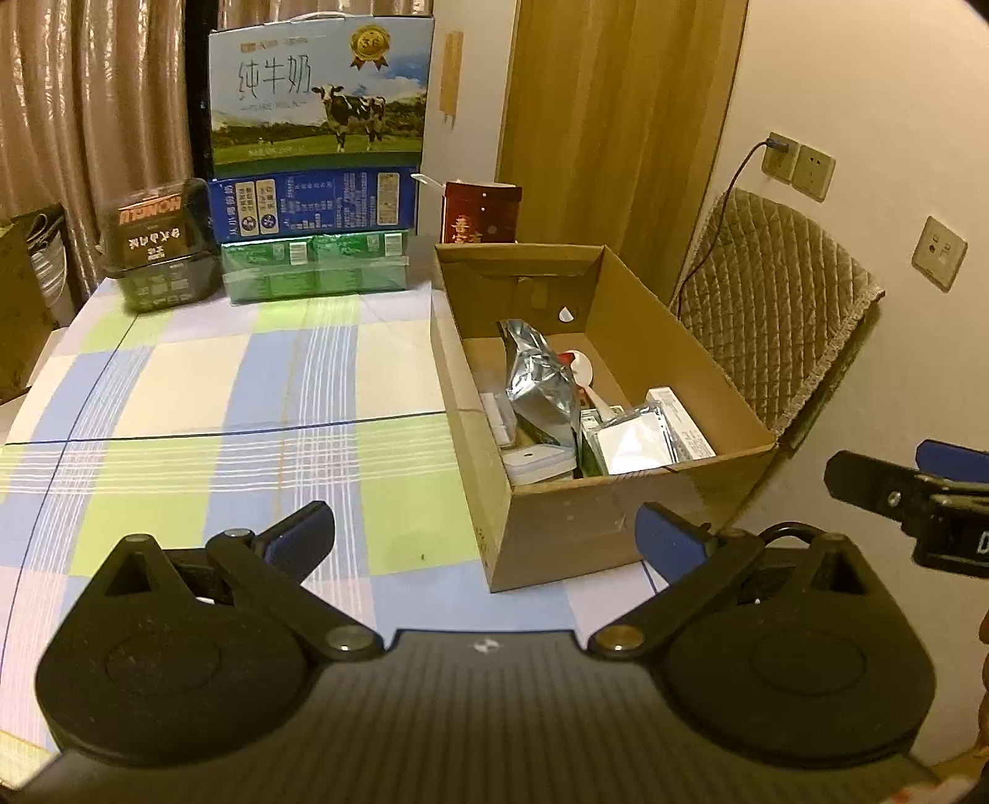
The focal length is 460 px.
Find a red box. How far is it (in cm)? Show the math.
Pixel: (479, 213)
Opposite edges: (442, 212), (518, 215)
Apparent size = sqrt((518 - 442)^2 + (215 - 212)^2) = 76 px
Actual size ≈ 10.0 cm
Distance from the camera = focal length * actual size / apparent size = 460 * 10.0 / 76 = 60.5 cm
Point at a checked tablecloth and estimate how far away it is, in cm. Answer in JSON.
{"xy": [203, 396], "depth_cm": 44.5}
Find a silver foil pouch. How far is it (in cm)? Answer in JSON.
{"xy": [535, 384], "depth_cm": 42.8}
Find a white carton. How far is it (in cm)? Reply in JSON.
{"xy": [679, 420], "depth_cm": 38.3}
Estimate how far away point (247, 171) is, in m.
0.470
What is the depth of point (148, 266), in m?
0.491
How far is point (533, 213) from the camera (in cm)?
82.8
